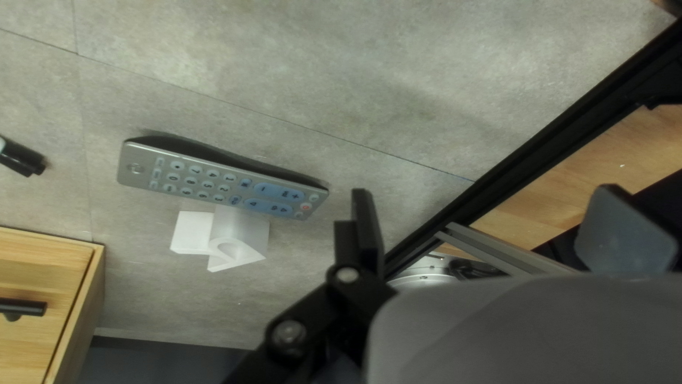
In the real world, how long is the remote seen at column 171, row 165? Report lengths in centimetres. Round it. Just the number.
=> 15
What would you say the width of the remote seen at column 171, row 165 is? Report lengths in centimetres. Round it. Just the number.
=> 4
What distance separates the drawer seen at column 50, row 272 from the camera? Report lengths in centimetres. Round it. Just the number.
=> 37
